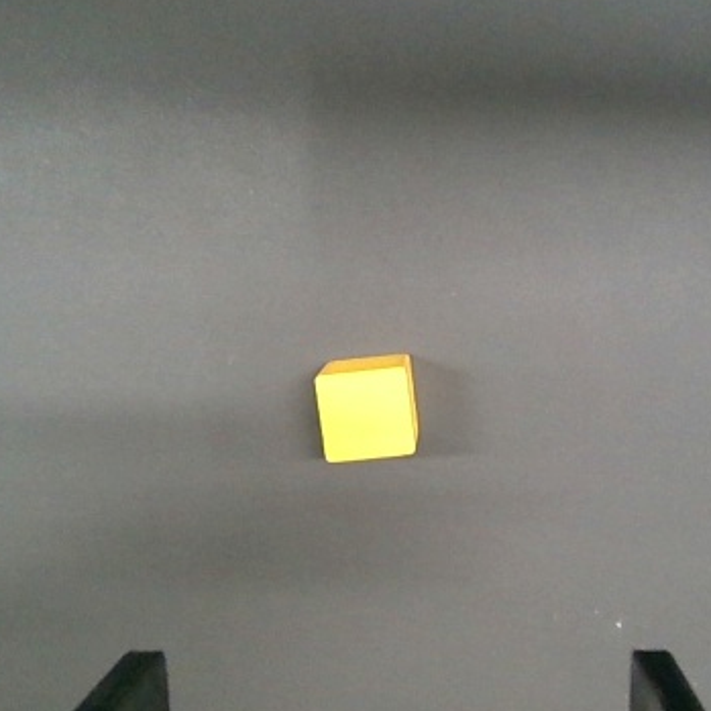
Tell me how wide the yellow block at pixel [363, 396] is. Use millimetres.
52 mm
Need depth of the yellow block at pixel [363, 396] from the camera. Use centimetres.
42.9 cm
